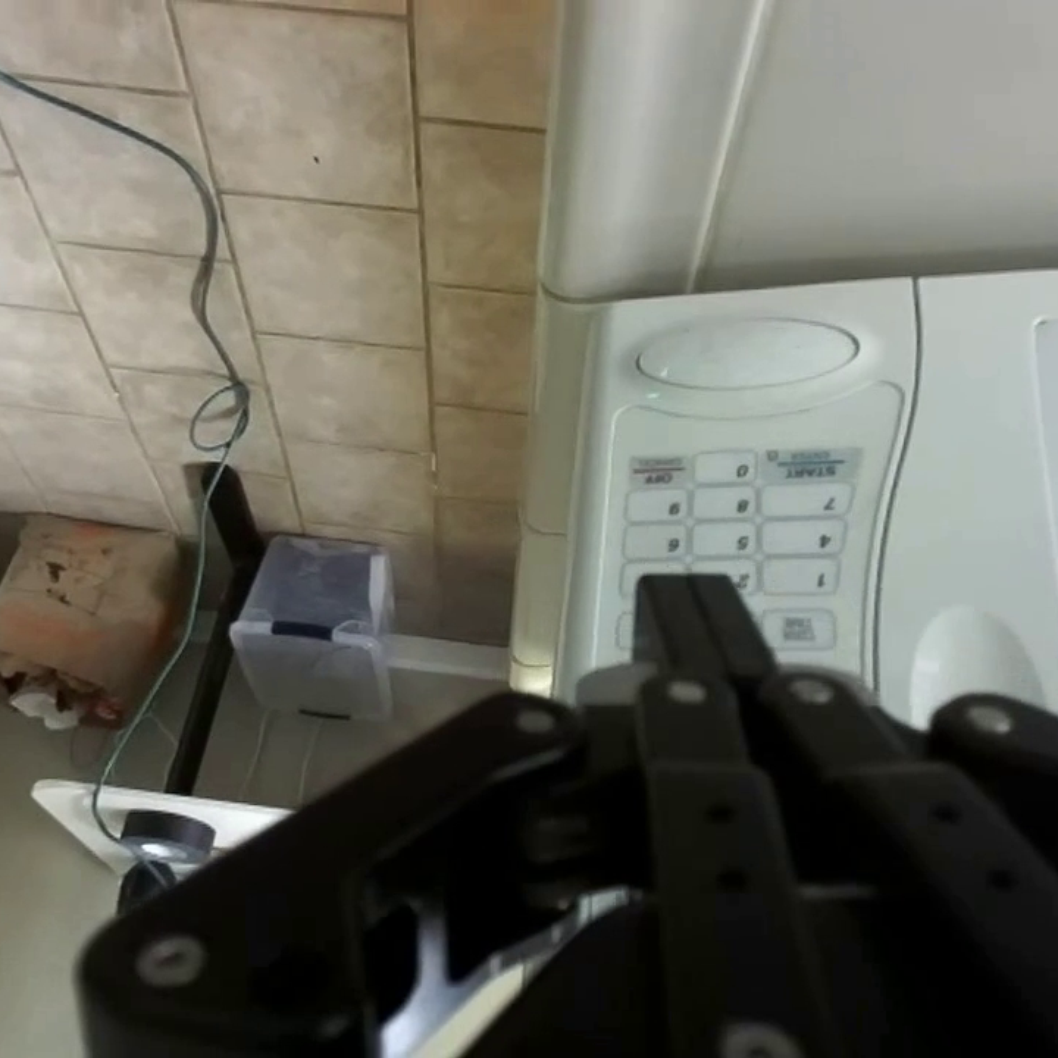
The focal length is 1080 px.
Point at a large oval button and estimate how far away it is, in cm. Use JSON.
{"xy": [738, 354], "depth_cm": 32.1}
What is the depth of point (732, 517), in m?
0.29
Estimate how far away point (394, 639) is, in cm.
269.1
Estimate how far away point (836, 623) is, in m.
0.27
